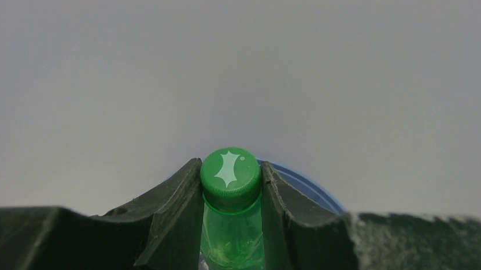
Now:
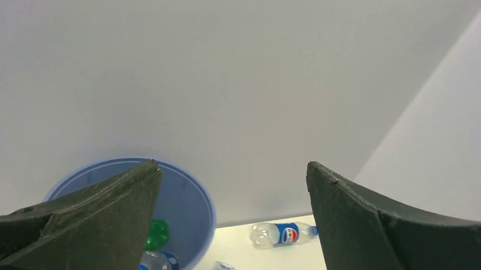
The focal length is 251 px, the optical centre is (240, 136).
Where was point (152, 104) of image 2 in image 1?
[288, 88]
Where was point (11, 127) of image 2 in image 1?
[125, 108]
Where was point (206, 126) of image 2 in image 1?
[354, 126]
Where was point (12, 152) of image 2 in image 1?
[124, 138]
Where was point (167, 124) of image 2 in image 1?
[302, 118]
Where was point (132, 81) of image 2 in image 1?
[267, 52]
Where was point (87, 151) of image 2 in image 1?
[199, 146]
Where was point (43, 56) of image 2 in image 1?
[165, 15]
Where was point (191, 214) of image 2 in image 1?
hidden
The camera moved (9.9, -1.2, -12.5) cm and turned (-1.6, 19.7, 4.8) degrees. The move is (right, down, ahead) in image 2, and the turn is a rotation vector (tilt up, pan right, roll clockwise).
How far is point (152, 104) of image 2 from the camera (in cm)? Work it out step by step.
In image 1: (288, 88)
Lens distortion: small
Corrected for the turn = (288, 88) rotated by (1.6, -19.7, -4.8) degrees = (196, 81)
Parallax in x = 196 - 152 = 44 px
Pixels from centre = 196 - 240 = -44 px
Depth = (focal length * move right - pixels from centre * move ahead) / parallax = (251 * 9.9 - (-44) * (-12.5)) / 44 = (2484.9 - 550) / 44 = 1934.9 / 44 = 44.0 cm
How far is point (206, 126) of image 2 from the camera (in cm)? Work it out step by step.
In image 1: (354, 126)
Lens distortion: small
Corrected for the turn = (354, 126) rotated by (1.6, -19.7, -4.8) degrees = (260, 115)
Parallax in x = 260 - 206 = 54 px
Pixels from centre = 260 - 240 = 20 px
Depth = (focal length * move right - pixels from centre * move ahead) / parallax = (251 * 9.9 - 20 * (-12.5)) / 54 = (2484.9 - (-250)) / 54 = 2734.9 / 54 = 50.6 cm
